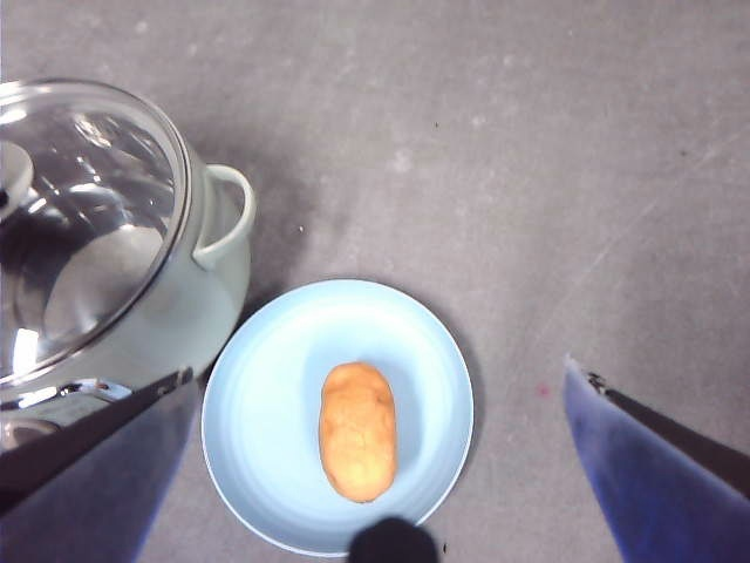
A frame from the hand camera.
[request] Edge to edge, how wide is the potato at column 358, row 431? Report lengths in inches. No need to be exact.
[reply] 2 inches
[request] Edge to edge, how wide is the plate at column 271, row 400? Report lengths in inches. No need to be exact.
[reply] 8 inches
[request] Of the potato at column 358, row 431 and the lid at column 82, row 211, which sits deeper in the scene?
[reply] the lid
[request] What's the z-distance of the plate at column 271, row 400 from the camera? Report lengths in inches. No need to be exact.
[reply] 16 inches
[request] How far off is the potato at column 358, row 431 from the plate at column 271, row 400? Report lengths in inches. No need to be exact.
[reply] 4 inches
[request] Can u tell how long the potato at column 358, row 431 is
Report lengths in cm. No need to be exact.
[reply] 9 centimetres
